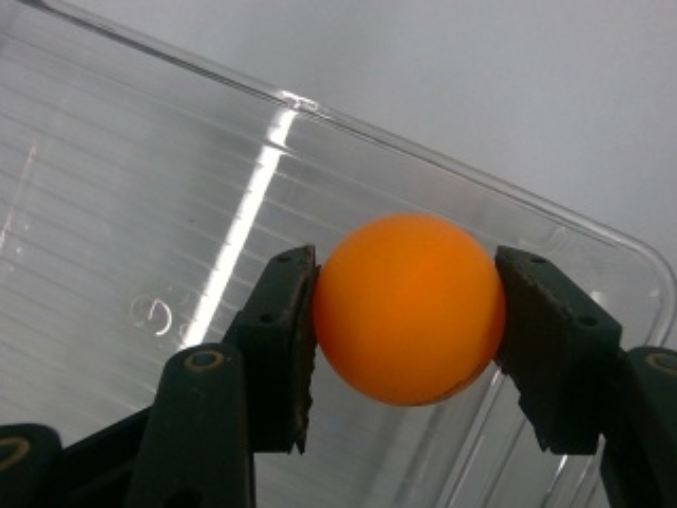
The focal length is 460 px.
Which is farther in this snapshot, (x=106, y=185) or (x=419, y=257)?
(x=106, y=185)

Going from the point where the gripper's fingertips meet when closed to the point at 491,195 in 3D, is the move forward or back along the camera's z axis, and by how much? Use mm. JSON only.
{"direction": "forward", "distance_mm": 43}

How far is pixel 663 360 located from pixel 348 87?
0.131 metres

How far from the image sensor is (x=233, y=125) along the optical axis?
0.169 metres

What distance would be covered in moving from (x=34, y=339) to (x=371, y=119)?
0.509 feet

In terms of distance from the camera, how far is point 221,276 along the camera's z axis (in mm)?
171

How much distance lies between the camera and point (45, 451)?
0.056m

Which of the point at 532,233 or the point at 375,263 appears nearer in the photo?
the point at 375,263

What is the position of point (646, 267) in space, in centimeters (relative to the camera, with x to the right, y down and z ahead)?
(10.3, 0.5, 14.7)

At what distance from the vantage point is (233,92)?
0.555ft

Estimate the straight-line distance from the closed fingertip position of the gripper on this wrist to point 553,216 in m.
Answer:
0.071

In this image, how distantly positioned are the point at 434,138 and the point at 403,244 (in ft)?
0.288

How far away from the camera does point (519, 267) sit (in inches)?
3.36

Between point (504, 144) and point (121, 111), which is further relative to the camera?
point (121, 111)

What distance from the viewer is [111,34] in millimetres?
177

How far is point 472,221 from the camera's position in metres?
0.156

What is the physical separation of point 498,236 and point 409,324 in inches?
3.68

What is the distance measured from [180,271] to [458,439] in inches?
4.61

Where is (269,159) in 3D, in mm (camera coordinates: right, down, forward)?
(-24, -34, 167)

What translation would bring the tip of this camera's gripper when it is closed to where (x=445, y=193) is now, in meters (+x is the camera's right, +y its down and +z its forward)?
(0.020, -0.027, 0.046)

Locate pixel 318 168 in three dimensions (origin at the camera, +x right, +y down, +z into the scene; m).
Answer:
(-0.007, -0.031, 0.164)

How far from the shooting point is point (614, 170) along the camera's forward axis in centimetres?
14.8

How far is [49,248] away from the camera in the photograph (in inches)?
7.19

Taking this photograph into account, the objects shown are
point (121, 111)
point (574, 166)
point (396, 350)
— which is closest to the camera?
point (396, 350)

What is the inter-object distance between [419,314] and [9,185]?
0.183 metres

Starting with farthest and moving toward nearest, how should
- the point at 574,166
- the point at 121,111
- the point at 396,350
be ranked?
1. the point at 121,111
2. the point at 574,166
3. the point at 396,350

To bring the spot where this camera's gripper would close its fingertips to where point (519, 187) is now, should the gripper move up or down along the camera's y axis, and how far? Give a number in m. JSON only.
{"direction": "up", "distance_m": 0.029}
